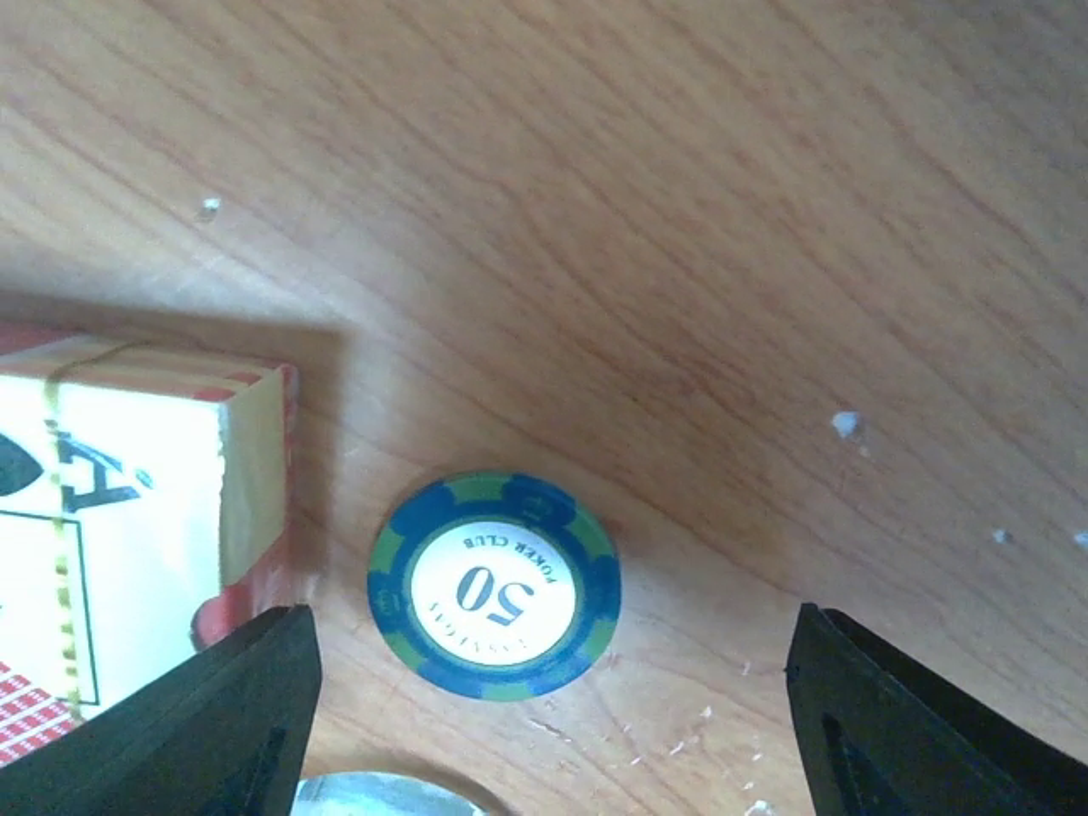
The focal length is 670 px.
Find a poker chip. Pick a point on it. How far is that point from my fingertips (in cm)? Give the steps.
Where the fingertips would meet: at (552, 643), depth ~ 9.5 cm
Poker chip: at (493, 582), depth ~ 10.5 cm
Ahead = object depth - fingertip depth = 10.5 - 9.5 = 1.0 cm
Right of the fingertips ~ -0.9 cm
Down from the fingertips ~ -0.6 cm
Total distance = sqrt(ahead**2 + right**2 + down**2) = sqrt(1.0**2 + (-0.9)**2 + (-0.6)**2) = 1.5 cm
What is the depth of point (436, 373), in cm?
9.7
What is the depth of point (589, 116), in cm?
8.6
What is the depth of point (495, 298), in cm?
9.3
